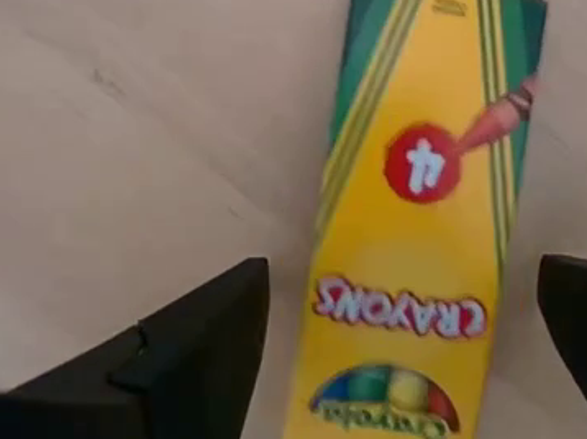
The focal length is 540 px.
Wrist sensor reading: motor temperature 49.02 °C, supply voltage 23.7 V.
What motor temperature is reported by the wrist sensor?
49.02 °C

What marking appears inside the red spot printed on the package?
A white numeral 4 is printed inside the red spot.

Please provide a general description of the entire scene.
A yellow and green box of Crayola crayons lies on a pale, beige surface, with its lettering appearing upside down. The dark jaws of a gripper are visible at the left and right sides of the view, on either side of the box.

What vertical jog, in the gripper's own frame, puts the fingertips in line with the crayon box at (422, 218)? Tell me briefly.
Target offset 16 mm up.

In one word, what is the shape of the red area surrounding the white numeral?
Circle

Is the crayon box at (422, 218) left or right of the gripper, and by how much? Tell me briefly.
For the crayon box at (422, 218): 1 mm to the right.

